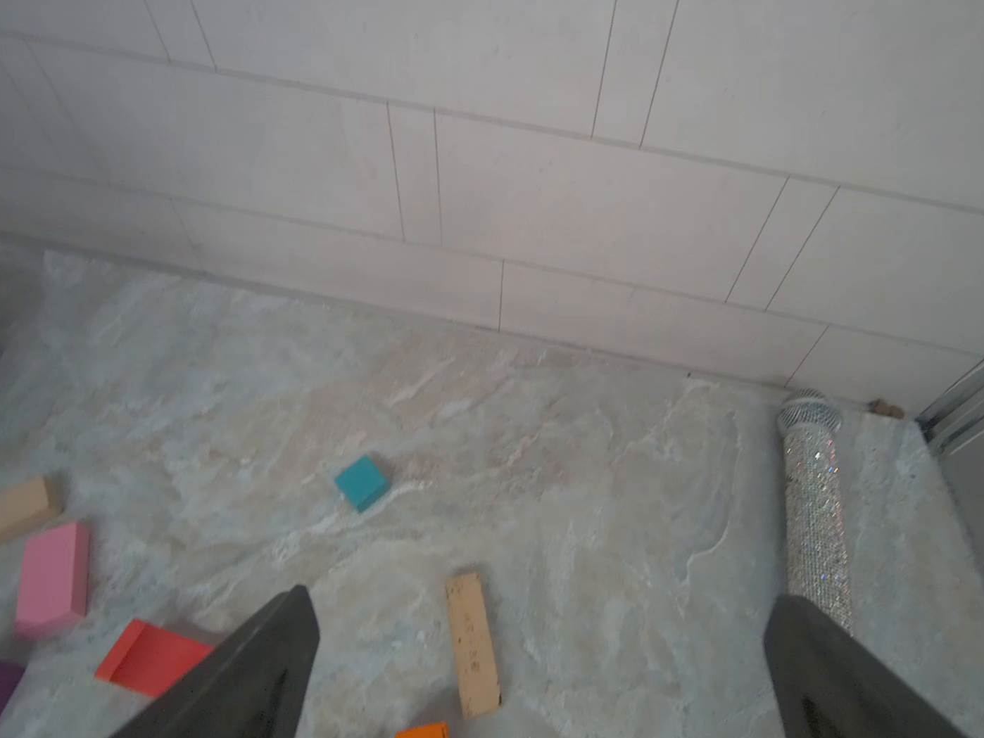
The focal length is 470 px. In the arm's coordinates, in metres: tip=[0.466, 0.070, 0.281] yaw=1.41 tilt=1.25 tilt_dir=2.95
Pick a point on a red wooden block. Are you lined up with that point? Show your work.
Red wooden block: pixel (153, 656)
Going straight down, the gripper lands: below the picture
Error right in the picture ≈ -0.215 m
Error up in the picture ≈ 0.042 m
Picture right, in the arm's axes = (cos(yaw), sin(yaw)) = (cos(1.41), sin(1.41)) = (0.160, 0.987)
Picture up, in the arm's axes = (-sin(yaw), cos(yaw)) = (-0.987, 0.160)
Move = error right · picture right + error up · picture up = -0.215 · (0.160, 0.987) + 0.042 · (-0.987, 0.160) = (-0.076, -0.205) m
New position = tip + move = (0.466, 0.070) + (-0.076, -0.205) = (0.390, -0.135) m
Length of the move = √((-0.076)² + (-0.205)²) = 0.219 m
Lined up (within 0.02 m)? 0.219 ≥ 0.02, so no
